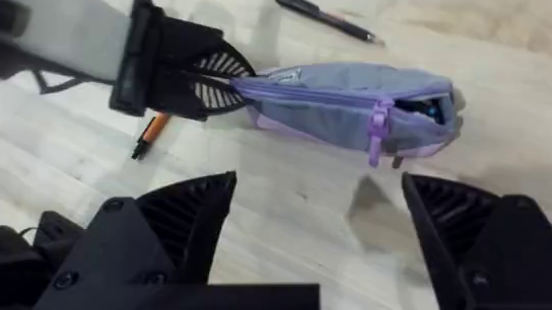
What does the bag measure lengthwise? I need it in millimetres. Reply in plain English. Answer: It's 213 millimeters long.
